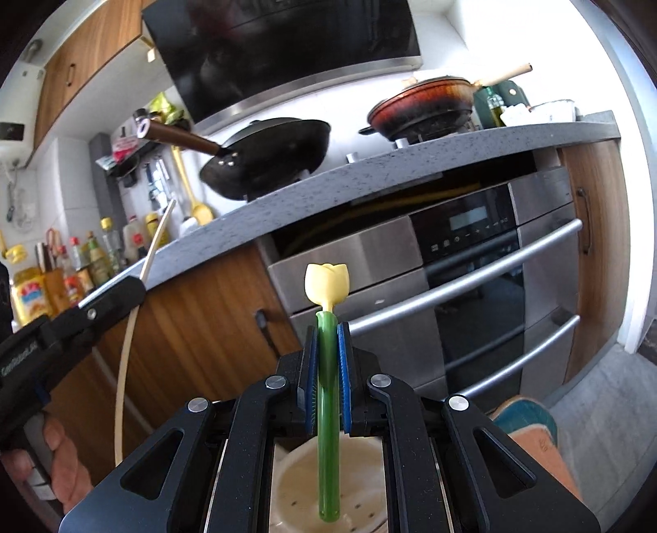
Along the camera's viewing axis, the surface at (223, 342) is 354 mm out.
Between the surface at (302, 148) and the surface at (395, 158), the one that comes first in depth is the surface at (395, 158).
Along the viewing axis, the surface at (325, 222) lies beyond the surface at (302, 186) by 127 mm.
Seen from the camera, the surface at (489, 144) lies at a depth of 271 mm.
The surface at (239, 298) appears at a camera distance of 339 mm.
